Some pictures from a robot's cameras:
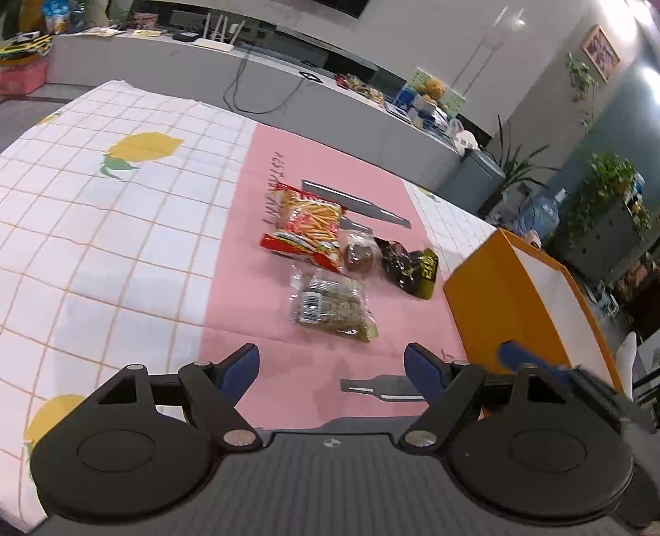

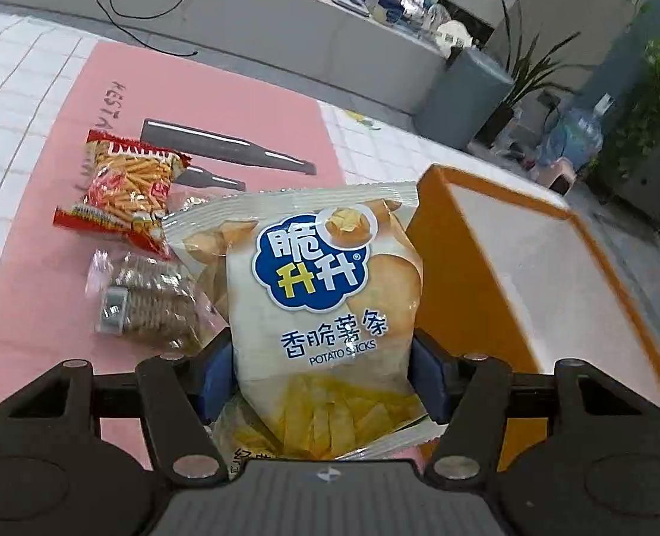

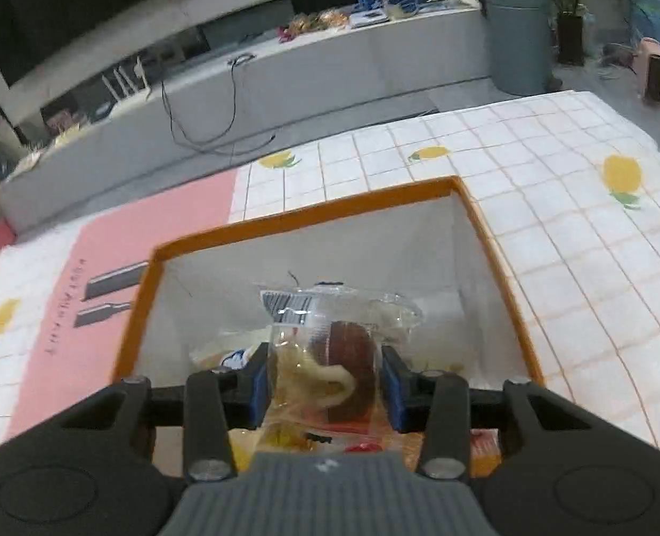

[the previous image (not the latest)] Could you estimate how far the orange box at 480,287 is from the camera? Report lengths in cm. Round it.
26 cm

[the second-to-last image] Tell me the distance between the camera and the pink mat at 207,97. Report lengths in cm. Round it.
44 cm

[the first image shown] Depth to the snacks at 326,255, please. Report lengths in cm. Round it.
29 cm

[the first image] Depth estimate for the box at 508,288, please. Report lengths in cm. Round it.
30 cm

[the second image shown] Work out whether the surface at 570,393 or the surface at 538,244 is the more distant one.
The surface at 538,244

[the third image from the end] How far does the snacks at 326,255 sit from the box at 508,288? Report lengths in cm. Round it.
20 cm

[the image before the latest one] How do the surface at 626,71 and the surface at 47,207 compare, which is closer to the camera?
The surface at 47,207

